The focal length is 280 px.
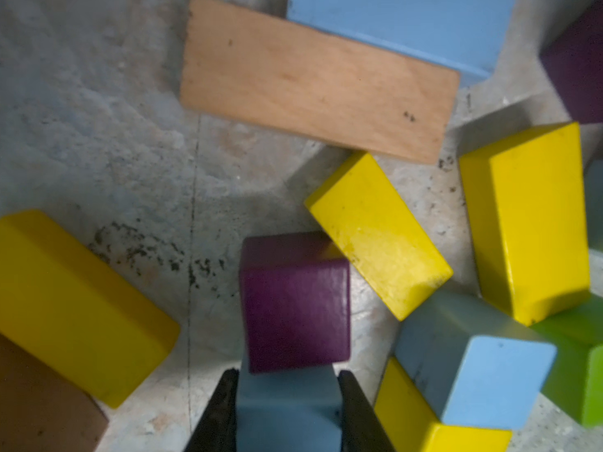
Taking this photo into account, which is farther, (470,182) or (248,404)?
(470,182)

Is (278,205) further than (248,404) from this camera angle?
Yes

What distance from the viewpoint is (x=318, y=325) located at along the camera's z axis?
0.074 metres

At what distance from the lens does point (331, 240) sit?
0.088 m

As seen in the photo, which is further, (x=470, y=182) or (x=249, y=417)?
(x=470, y=182)

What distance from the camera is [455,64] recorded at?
0.079 m

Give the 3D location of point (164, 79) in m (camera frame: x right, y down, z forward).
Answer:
(-0.042, -0.042, 0.081)

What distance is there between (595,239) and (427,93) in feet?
0.261

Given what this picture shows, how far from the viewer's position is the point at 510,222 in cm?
9.4

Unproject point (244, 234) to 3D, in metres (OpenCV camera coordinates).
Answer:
(-0.020, 0.003, 0.096)

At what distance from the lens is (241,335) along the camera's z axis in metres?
0.104

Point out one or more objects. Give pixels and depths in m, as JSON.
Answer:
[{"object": "purple cube", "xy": [294, 300], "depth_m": 0.072}, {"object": "blue block", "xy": [285, 414], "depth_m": 0.076}, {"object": "yellow brick", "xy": [377, 236], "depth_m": 0.089}, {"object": "wooden plank", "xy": [317, 78], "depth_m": 0.075}]

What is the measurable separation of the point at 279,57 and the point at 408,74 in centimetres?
3.6

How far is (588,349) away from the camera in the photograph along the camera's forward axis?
91mm

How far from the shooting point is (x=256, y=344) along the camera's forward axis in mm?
73

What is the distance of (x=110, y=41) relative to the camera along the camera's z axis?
3.01 inches

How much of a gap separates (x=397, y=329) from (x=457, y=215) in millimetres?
47

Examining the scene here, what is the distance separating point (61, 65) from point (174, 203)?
49 millimetres
